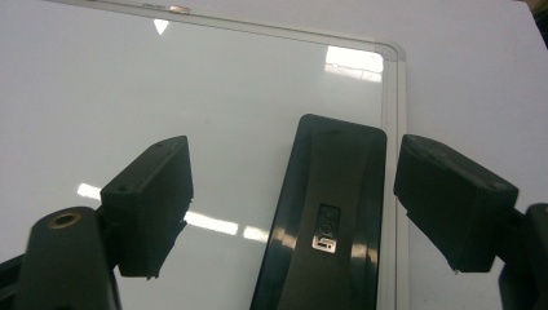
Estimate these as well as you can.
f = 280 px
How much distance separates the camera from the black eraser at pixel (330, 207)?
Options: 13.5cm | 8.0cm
13.5cm
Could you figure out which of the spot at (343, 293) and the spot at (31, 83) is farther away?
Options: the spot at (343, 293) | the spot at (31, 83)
the spot at (31, 83)
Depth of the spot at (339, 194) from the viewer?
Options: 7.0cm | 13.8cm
13.8cm
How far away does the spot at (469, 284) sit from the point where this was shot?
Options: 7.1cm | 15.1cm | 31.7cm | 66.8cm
15.1cm
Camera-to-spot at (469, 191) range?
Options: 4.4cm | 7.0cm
7.0cm
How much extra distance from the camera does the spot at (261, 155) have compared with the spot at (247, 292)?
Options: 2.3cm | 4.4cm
4.4cm
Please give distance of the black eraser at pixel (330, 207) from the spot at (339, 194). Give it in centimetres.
0.8cm.
